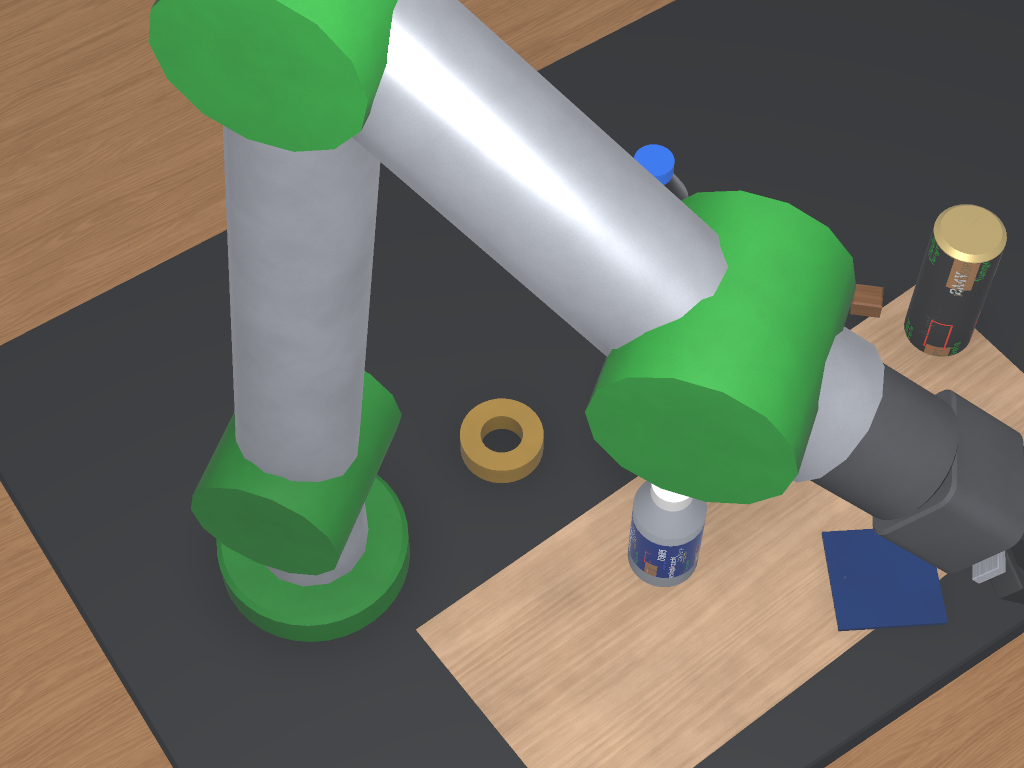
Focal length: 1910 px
What's the camera depth reading for the spot at pixel (889, 731)? Round it.
The spot at pixel (889, 731) sits 2.3m from the camera.
Verify: the spot at pixel (574, 161) has smaller depth from the camera than the tile located at (880, 583).
Yep
Is the block located at (867, 301) out past 2.6m from the camera?
Nope
Camera distance of the spot at pixel (340, 338)? Round it.
The distance from the camera to the spot at pixel (340, 338) is 1.1m.
is the spot at pixel (814, 458) nearer to camera compared to the can located at (954, 279)
Yep
what depth is the spot at pixel (318, 585) at
Round it.
The camera sees the spot at pixel (318, 585) at a depth of 1.4m.
